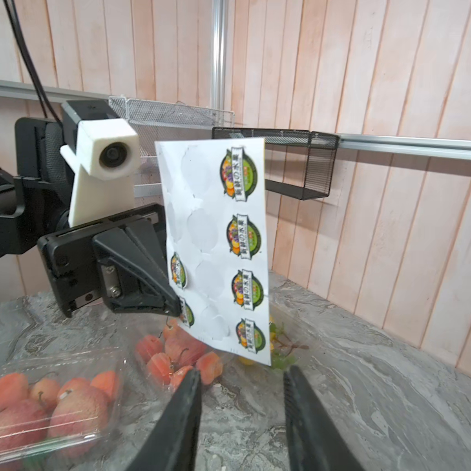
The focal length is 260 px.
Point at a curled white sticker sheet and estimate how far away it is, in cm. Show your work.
Location: (212, 172)
Opposite edges: (209, 140), (217, 348)
Apparent size = √((217 − 209)² + (348 − 140)²) = 208 px
True size ≈ 11.9 cm
Distance = focal length × true size ÷ apparent size = 260 × 11.9 ÷ 208 = 14.9 cm
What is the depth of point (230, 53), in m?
0.83
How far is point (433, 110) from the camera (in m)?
0.49
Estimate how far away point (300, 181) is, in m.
0.73
